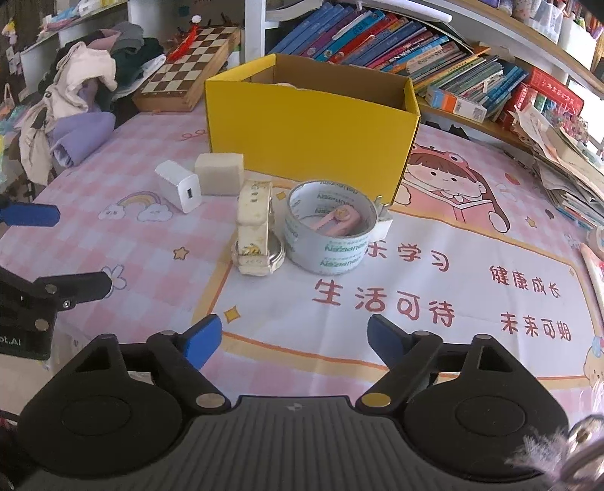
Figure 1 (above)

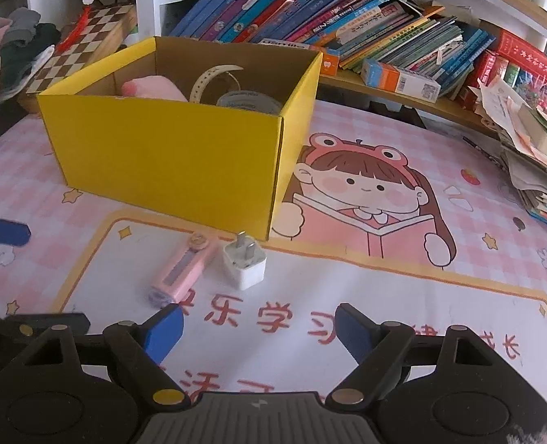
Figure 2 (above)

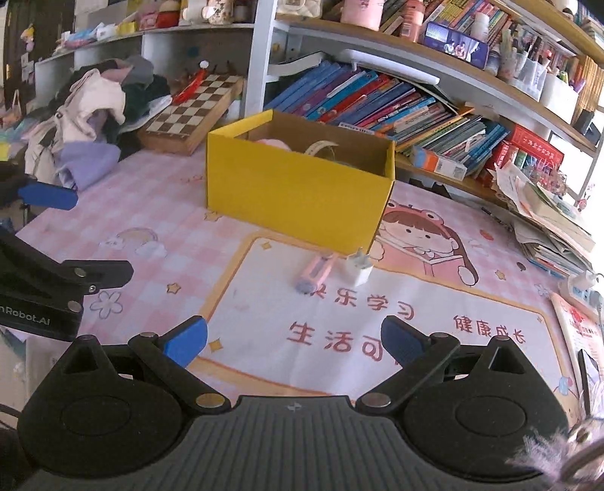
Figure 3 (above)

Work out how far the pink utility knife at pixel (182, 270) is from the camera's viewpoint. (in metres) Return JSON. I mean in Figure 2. {"estimate_m": 0.216}
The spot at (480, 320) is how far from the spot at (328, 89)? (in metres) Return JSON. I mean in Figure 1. {"estimate_m": 0.409}
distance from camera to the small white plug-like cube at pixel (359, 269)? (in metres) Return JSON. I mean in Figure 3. {"estimate_m": 0.310}
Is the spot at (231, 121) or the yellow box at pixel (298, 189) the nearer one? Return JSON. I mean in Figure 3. {"estimate": "yellow box at pixel (298, 189)"}
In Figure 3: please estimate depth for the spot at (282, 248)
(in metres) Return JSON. {"estimate_m": 0.358}
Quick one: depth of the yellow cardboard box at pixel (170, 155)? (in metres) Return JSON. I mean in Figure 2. {"estimate_m": 0.219}
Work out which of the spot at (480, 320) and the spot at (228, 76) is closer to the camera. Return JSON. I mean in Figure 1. {"estimate": "spot at (480, 320)"}
